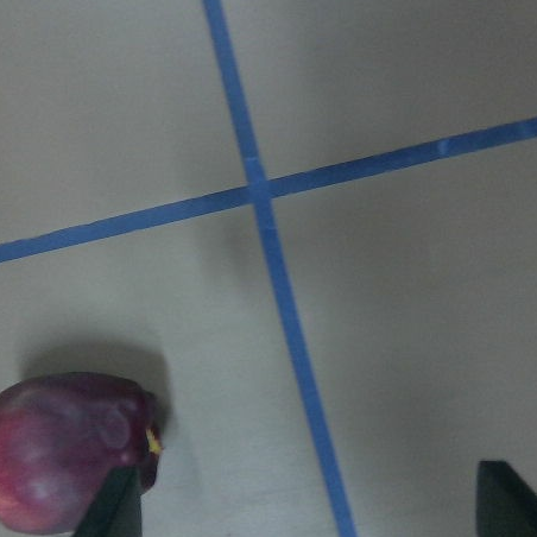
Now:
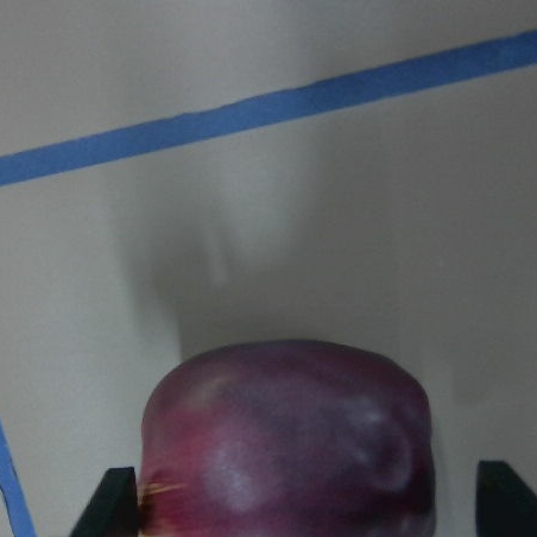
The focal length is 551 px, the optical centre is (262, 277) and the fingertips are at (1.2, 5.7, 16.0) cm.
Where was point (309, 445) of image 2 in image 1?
[68, 426]
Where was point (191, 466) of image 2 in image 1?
[1, 439]
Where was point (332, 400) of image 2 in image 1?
[84, 402]
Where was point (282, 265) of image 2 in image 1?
[82, 329]
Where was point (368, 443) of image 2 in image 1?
[103, 423]
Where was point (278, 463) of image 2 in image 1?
[50, 436]
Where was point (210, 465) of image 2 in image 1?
[12, 438]
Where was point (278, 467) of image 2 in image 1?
[50, 438]
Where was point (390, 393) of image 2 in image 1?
[117, 396]
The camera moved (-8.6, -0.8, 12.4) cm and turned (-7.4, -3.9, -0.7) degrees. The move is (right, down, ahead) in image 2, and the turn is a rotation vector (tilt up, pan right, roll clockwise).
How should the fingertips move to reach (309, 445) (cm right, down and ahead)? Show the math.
Same point in image 1: (68, 426)
Lens distortion: small
With the camera's turn undone = (68, 426) rotated by (7.4, 3.9, 0.7) degrees = (112, 347)
Parallax in x = 112 - 309 = -197 px
Pixels from centre = 112 - 262 = -150 px
Depth = (focal length * move right - pixels from centre * move ahead) / parallax = (551 * (-8.6) - (-150) * 12.4) / (-197) = (-4738.6 - (-1860)) / (-197) = -2878.6 / (-197) = 14.6 cm
Right of the camera = (x - centre x) * depth / focal length = (309 - 262) * 14.6 / 551 = 1.2 cm
Down from the camera = (y - centre y) * depth / focal length = (445 - 277) * 14.6 / 551 = 4.5 cm
Offset = (right, down, depth) - fingertips = (1.2, 4.5, 14.6) - (1.2, 5.7, 16.0) = (0.0, -1.2, -1.4) cm
Between the fingers? maybe
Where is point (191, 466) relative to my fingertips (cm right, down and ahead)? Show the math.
Same point in image 1: (1, 439)
Lens distortion: small
With the camera's turn undone = (1, 439) rotated by (7.4, 3.9, 0.7) degrees = (51, 358)
Parallax in x = 51 - 191 = -140 px
Pixels from centre = 51 - 262 = -211 px
Depth = (focal length * move right - pixels from centre * move ahead) / parallax = (551 * (-8.6) - (-211) * 12.4) / (-140) = (-4738.6 - (-2616.4)) / (-140) = -2122.2 / (-140) = 15.2 cm
Right of the camera = (x - centre x) * depth / focal length = (191 - 262) * 15.2 / 551 = -2.0 cm
Down from the camera = (y - centre y) * depth / focal length = (466 - 277) * 15.2 / 551 = 5.2 cm
Offset = (right, down, depth) - fingertips = (-2.0, 5.2, 15.2) - (1.2, 5.7, 16.0) = (-3.2, -0.5, -0.8) cm
Between the fingers? maybe
